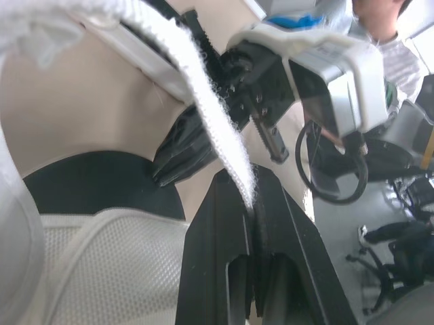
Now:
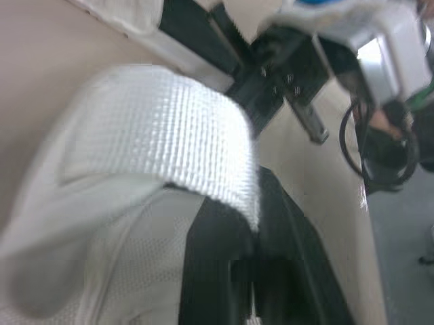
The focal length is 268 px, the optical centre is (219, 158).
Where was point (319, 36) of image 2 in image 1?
[291, 60]
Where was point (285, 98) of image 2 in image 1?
[251, 117]
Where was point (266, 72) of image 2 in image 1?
[235, 88]
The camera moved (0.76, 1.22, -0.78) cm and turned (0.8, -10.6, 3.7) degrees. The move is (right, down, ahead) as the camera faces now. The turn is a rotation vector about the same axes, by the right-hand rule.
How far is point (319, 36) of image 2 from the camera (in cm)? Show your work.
In image 1: (291, 60)
Lens distortion: small
Corrected for the turn = (291, 60) rotated by (-0.8, 10.6, -3.7) degrees = (340, 51)
Shift in x = 340 − 319 = 21 px
Pixels from centre = 340 − 219 = 121 px
Depth = (focal length × move right − pixels from centre × move ahead) ÷ shift = (268 × 0.76 − 121 × (-0.78)) ÷ 21 = (203.68 − (-94.38)) ÷ 21 = 298.06 ÷ 21 = 14.2 cm
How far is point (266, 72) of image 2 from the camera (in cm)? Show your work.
In image 1: (235, 88)
Lens distortion: small
Corrected for the turn = (235, 88) rotated by (-0.8, 10.6, -3.7) degrees = (281, 88)
Shift in y = 88 − 72 = 16 px
Pixels from centre = 88 − 158 = -70 px
Depth = (focal length × move down − pixels from centre × move ahead) ÷ shift = (268 × 1.22 − (-70) × (-0.78)) ÷ 16 = (326.96 − 54.6) ÷ 16 = 272.36 ÷ 16 = 17.0 cm
